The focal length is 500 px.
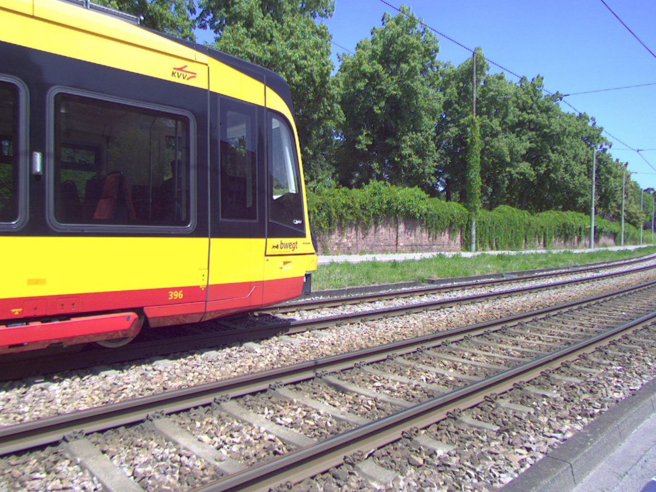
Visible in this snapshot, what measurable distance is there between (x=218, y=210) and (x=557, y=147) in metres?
50.8

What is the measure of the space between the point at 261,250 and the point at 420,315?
4.01m

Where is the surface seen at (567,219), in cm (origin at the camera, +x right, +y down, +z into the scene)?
(2073, -227, 4651)

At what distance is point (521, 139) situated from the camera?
143 ft

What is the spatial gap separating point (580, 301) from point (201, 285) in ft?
30.0

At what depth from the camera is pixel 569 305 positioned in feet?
36.2

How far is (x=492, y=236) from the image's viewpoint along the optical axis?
36150 millimetres

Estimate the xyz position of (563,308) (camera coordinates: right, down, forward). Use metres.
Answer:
(4.64, 1.18, 10.61)

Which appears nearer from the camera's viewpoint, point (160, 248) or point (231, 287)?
point (160, 248)

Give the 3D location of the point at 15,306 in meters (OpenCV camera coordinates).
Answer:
(-2.67, 0.50, 4.00)

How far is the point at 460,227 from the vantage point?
3271 cm

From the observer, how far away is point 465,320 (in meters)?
8.87

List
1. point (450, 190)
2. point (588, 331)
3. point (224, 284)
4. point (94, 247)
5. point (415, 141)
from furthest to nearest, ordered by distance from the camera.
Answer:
point (450, 190) > point (415, 141) > point (588, 331) > point (224, 284) > point (94, 247)

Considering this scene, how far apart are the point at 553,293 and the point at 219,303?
10.4m

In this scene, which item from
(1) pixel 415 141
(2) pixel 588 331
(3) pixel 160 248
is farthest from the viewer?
(1) pixel 415 141

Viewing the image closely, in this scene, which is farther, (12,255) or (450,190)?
(450,190)

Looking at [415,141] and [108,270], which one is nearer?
[108,270]

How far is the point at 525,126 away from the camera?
164ft

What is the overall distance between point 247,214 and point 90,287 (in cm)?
200

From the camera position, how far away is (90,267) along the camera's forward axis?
4.48m

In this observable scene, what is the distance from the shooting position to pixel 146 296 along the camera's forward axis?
16.1ft

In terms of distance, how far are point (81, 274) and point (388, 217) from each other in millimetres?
23193

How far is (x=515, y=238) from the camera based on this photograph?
38844mm
